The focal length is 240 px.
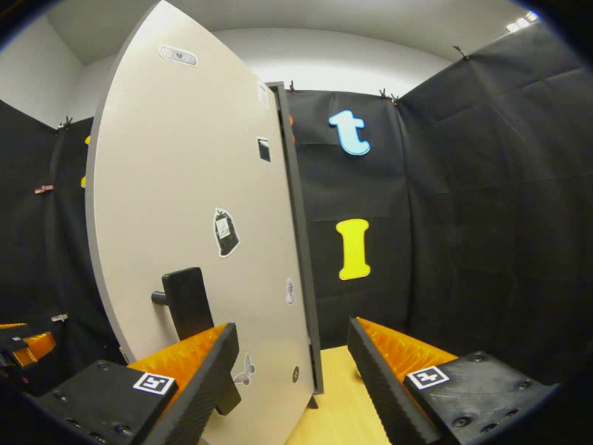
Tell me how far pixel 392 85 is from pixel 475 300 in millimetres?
1510

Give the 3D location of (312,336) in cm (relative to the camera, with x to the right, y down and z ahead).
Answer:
(3.6, 26.9, 44.1)

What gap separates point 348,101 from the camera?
3.576 ft

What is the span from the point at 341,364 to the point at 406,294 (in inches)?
24.57

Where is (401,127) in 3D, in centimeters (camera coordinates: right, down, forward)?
(59.6, -59.4, 113.7)

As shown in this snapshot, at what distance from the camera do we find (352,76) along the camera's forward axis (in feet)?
4.06

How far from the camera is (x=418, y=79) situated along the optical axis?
1.43 meters

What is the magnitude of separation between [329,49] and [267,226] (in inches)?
72.52

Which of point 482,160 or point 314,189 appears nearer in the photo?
point 482,160

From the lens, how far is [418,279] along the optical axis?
111.1 cm

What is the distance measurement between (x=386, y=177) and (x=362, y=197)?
0.19m

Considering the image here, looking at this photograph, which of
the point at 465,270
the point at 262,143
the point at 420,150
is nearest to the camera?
the point at 262,143

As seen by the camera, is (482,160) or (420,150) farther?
(420,150)

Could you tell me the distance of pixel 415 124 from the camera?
3.383ft

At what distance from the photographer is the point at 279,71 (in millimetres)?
1278

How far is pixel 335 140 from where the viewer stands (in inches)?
41.80

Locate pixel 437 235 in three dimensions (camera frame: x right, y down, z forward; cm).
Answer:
(67.8, 7.7, 99.8)

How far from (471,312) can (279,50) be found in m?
2.10

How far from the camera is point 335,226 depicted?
1.07m

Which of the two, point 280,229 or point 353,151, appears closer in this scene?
point 280,229

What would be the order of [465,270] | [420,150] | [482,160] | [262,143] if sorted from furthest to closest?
1. [420,150]
2. [465,270]
3. [482,160]
4. [262,143]

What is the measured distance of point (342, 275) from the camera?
108.7 centimetres

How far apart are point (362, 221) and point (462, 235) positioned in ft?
1.57
